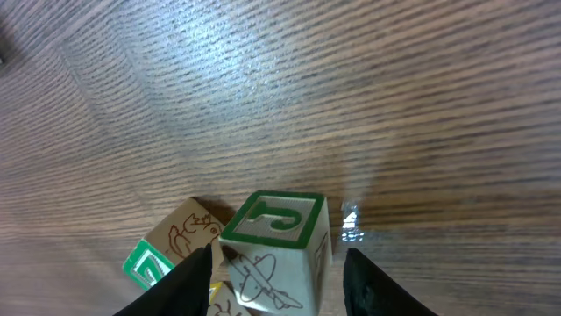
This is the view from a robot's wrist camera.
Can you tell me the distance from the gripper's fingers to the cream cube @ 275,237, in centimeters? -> About 1.4 centimeters
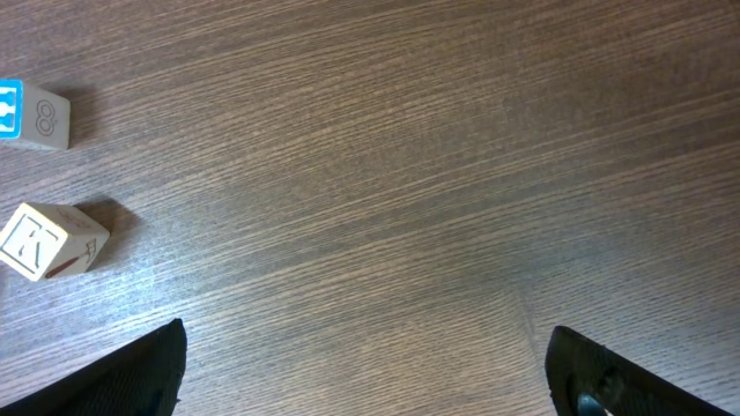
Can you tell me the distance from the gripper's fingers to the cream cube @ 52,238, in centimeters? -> About 18.1 centimeters
